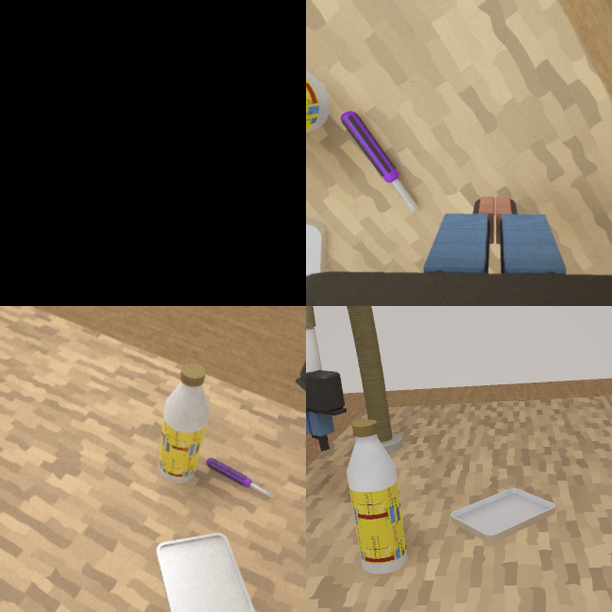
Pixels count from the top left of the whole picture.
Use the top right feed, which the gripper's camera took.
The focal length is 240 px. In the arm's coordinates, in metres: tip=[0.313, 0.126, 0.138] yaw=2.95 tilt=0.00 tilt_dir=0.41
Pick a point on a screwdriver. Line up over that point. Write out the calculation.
Screwdriver: pixel (375, 154)
Where the gripper would land: (495, 159)
Error right in the image ≈ -0.118 m
Error up in the image ≈ 0.008 m
Image right, in the arm's axes = (cos(yaw), sin(yaw)) = (cos(2.95), sin(2.95)) = (-0.982, 0.190)
Image up, in the arm's axes = (-sin(yaw), cos(yaw)) = (-0.190, -0.982)
Move = error right × image right + error up × image up = -0.118 × (-0.982, 0.190) + 0.008 × (-0.190, -0.982) = (0.114, -0.030) m
New position = tip + move = (0.313, 0.126) + (0.114, -0.030) = (0.427, 0.096) m
Distance to move = √(0.114² + (-0.030)²) = 0.118 m
Lined up to begin with (within 0.02 m)? 0.118 ≥ 0.02, so no
